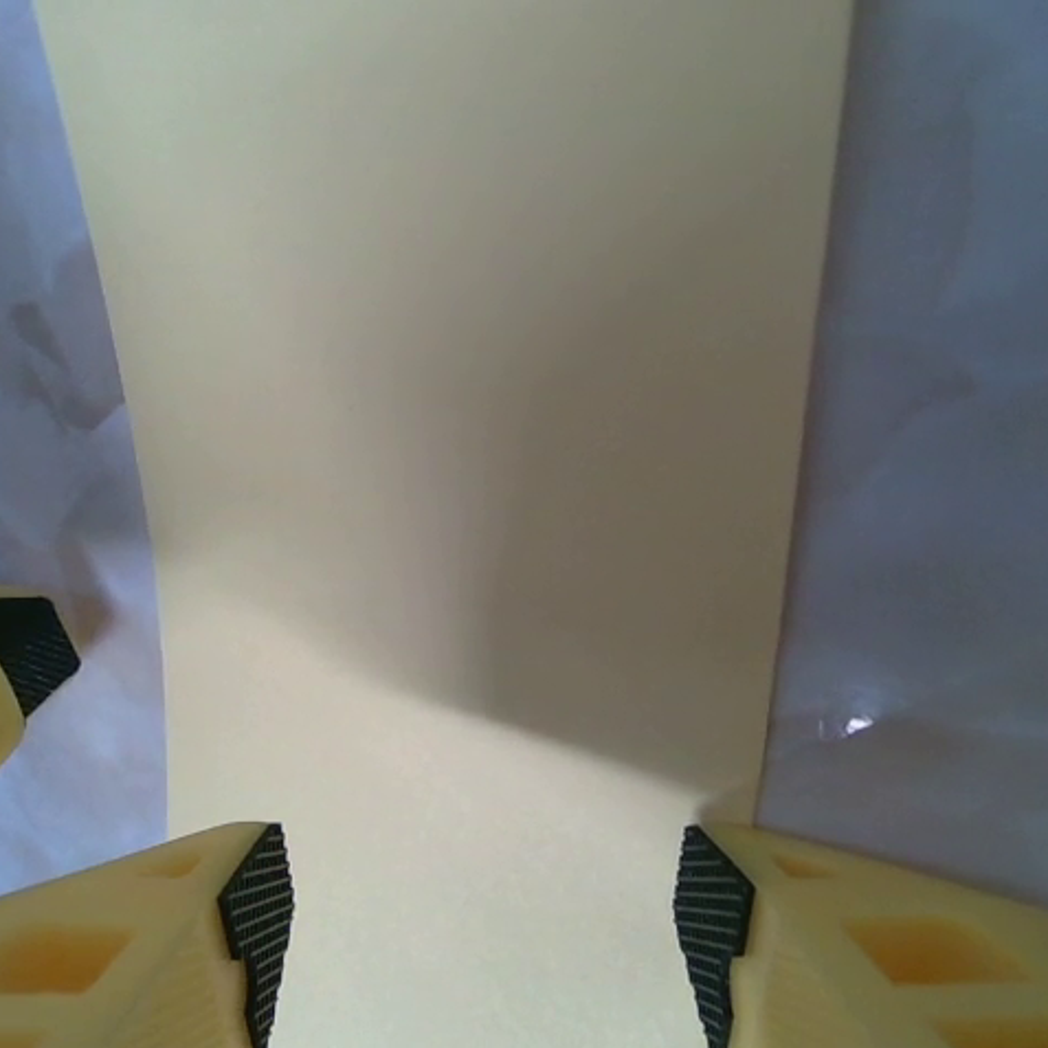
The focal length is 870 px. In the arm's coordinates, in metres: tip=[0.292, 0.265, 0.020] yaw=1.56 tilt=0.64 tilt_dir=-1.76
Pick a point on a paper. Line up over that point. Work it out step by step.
Paper: pixel (464, 269)
Going straight down, the gripper lands at: (551, 805)
Offset right in the picture: about -0.012 m
Offset up in the picture: about 0.061 m
Picture right, in the arm's axes = (cos(yaw), sin(yaw)) = (cos(1.56), sin(1.56)) = (0.011, 1.000)
Picture up, in the arm's axes = (-sin(yaw), cos(yaw)) = (-1.000, 0.011)
Move = offset right * picture right + offset up * picture up = -0.012 * (0.011, 1.000) + 0.061 * (-1.000, 0.011) = (-0.061, -0.011) m
New position = tip + move = (0.292, 0.265) + (-0.061, -0.011) = (0.231, 0.254) m
Distance to move = sqrt((-0.061)^2 + (-0.011)^2) = 0.062 m
Lined up before the move (within 0.02 m)? 0.062 >= 0.02, so no
